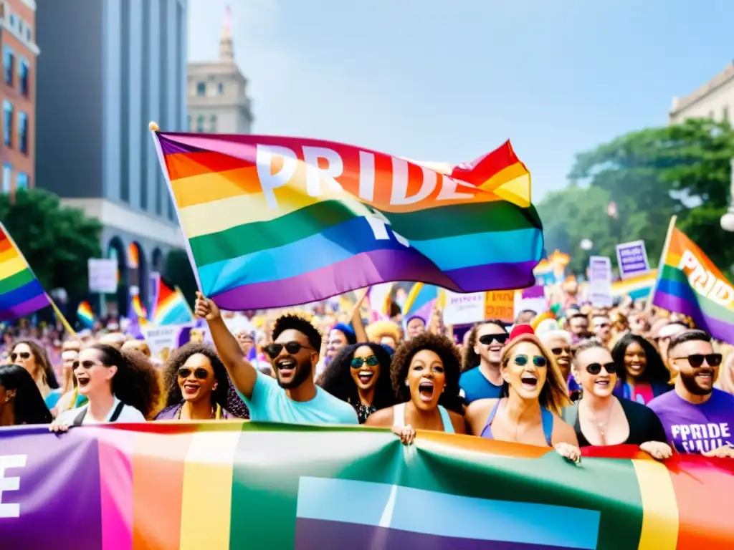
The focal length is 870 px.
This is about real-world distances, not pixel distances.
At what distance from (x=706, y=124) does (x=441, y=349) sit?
56826 millimetres

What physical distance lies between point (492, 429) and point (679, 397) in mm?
1143

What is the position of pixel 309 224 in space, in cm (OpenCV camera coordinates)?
(-32, -28, 479)

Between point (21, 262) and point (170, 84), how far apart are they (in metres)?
70.1

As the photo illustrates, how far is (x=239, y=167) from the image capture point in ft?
15.5

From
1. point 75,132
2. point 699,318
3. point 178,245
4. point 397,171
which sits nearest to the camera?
point 397,171

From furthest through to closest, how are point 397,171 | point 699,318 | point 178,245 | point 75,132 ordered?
point 178,245 → point 75,132 → point 699,318 → point 397,171

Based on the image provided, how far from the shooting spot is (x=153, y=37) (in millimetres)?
69000

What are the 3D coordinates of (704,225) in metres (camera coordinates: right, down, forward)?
(19.29, -2.84, 49.84)

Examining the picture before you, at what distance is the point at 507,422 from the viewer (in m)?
4.36

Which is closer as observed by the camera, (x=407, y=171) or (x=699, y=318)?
(x=407, y=171)

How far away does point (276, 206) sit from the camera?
15.6 feet

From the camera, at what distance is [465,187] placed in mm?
5273

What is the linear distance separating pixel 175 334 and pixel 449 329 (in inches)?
145

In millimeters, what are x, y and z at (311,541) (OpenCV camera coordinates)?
(-251, 1205, 3939)

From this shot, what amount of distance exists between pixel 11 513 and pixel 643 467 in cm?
300

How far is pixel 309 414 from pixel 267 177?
1.32m

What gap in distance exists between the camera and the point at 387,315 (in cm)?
1302

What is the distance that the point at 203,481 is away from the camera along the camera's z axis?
160 inches

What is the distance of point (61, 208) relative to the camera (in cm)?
4441

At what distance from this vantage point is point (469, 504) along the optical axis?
13.1 feet

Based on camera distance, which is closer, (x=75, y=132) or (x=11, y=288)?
(x=11, y=288)

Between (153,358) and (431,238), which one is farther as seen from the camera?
(153,358)
